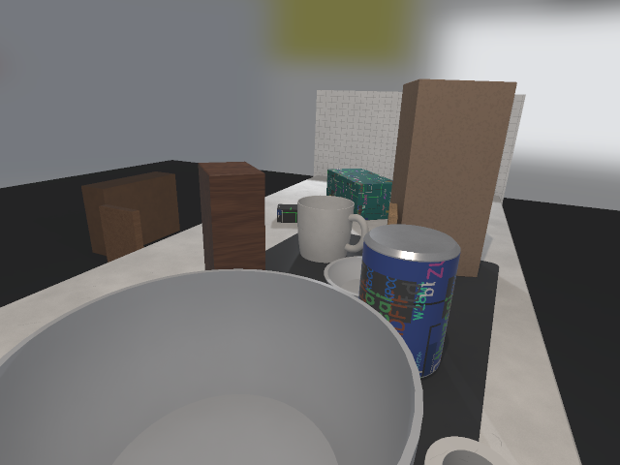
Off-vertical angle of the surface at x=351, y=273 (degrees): 42
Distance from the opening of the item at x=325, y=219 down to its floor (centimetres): 7.5
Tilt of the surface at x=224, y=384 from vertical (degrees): 31
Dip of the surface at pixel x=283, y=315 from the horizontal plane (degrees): 79
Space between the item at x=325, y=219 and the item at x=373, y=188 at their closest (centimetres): 14.0
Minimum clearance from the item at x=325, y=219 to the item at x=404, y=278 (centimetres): 14.9
